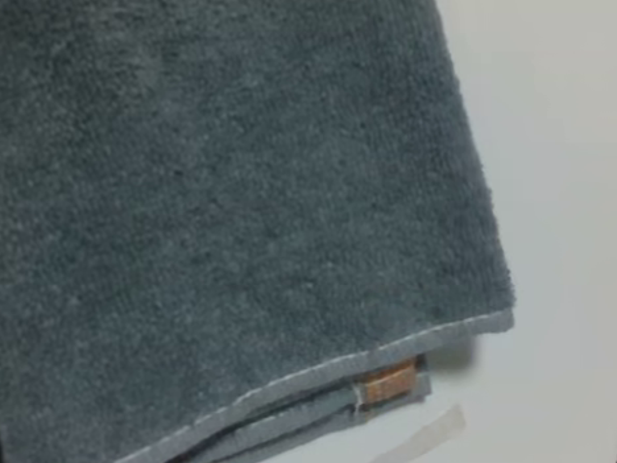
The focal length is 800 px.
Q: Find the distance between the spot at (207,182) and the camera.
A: That's 19.8 centimeters.
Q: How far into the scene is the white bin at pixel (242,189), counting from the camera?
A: There isn't a white bin in this view.
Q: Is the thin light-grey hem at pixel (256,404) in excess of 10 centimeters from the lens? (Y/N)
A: Y.
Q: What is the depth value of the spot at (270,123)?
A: 20.5 centimeters, roughly.
